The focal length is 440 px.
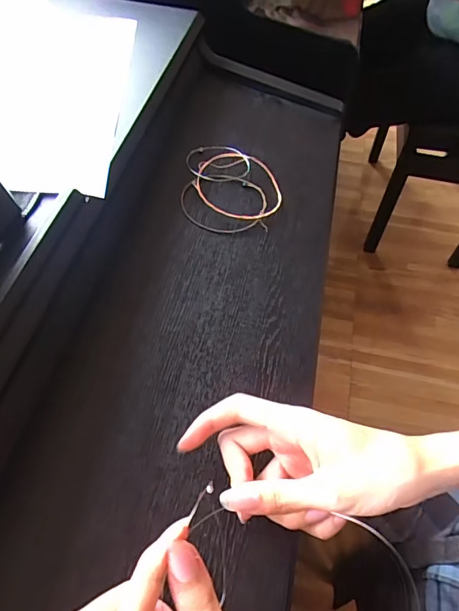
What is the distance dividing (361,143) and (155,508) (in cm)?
177.2

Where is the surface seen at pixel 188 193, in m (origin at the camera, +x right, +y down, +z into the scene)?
(-0.042, -0.115, 0.452)

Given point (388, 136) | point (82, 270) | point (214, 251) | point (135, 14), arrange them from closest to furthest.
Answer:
1. point (82, 270)
2. point (214, 251)
3. point (135, 14)
4. point (388, 136)

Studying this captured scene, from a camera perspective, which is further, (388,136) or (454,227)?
(388,136)

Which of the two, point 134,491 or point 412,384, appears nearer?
point 134,491

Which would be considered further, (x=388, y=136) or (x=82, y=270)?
(x=388, y=136)

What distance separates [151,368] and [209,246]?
138 millimetres

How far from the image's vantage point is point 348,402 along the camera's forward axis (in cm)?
112.4

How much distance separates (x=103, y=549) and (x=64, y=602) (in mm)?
33

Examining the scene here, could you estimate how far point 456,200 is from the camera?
152.1 centimetres

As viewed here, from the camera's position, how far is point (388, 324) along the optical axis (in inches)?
50.02

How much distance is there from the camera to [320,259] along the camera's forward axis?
441 mm

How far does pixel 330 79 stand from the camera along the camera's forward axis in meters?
1.082

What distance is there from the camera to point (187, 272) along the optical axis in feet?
1.316

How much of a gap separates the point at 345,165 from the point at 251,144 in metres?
1.345

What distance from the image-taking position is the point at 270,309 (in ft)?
1.295

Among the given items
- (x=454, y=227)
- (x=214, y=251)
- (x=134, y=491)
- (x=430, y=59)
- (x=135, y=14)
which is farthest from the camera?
(x=454, y=227)

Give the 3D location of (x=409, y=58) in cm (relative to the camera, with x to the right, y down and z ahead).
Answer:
(41.4, -57.0, 101.3)

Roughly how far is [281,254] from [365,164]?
1456 mm

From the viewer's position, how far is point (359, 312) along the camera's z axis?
4.247 feet

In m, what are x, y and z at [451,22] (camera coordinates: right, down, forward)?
(0.485, -0.621, 0.963)

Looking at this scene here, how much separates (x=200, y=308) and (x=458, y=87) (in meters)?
1.008

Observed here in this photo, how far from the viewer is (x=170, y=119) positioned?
0.481 m
